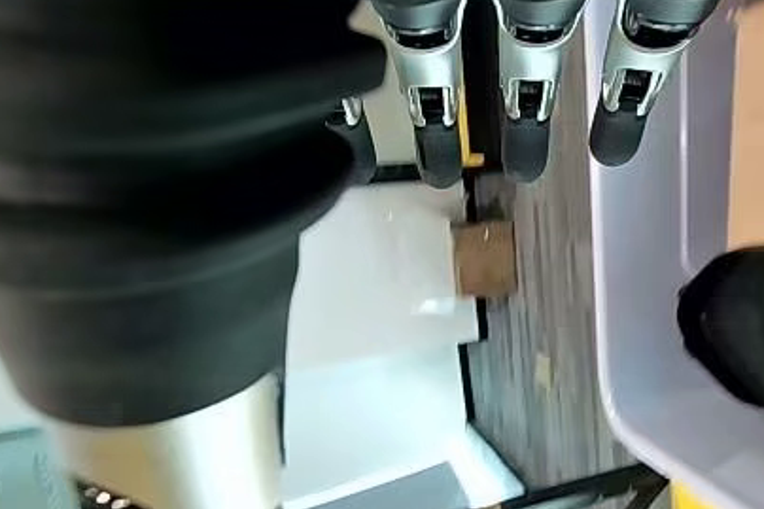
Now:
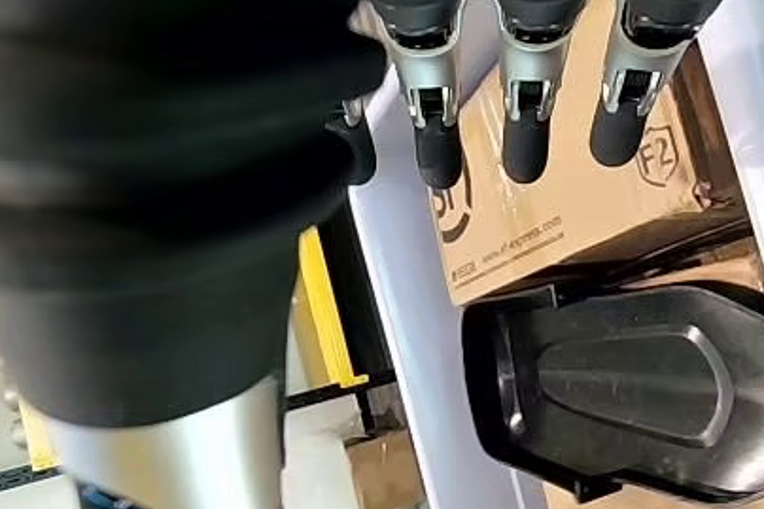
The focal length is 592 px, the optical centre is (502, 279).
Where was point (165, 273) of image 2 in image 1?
on the gripper
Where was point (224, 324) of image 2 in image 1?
on the gripper
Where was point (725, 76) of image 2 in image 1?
out of view
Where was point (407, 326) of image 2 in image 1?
[612, 18]
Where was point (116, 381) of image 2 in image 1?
on the gripper
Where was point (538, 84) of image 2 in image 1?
on the gripper
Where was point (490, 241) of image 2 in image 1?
out of view
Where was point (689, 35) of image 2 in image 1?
on the gripper
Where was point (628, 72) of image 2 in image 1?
on the gripper
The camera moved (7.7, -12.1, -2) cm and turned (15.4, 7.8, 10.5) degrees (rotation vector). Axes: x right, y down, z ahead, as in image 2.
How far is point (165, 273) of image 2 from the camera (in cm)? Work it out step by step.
Same point in image 1: it moves with the camera, so can't triangulate
Depth ≈ 5.7 cm
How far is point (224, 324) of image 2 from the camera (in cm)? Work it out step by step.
Same point in image 1: it moves with the camera, so can't triangulate
Depth ≈ 6.6 cm
